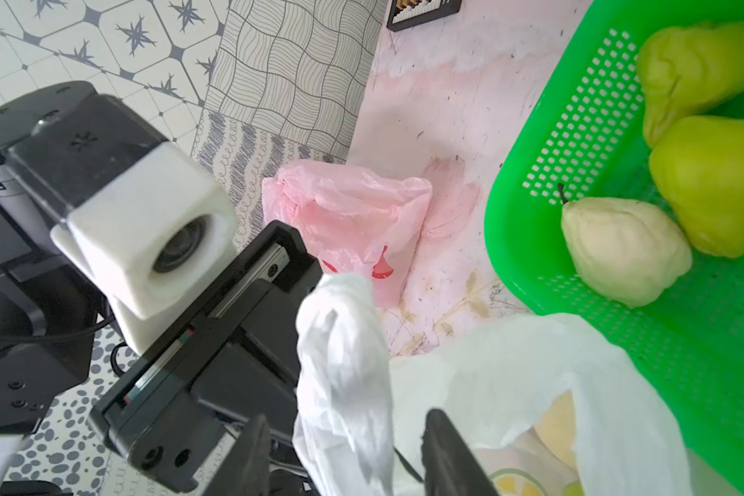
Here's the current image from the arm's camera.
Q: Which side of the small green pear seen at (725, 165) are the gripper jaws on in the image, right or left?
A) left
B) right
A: A) left
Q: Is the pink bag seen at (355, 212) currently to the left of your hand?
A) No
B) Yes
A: A) No
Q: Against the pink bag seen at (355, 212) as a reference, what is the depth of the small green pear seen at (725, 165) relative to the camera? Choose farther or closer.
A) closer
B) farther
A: A) closer
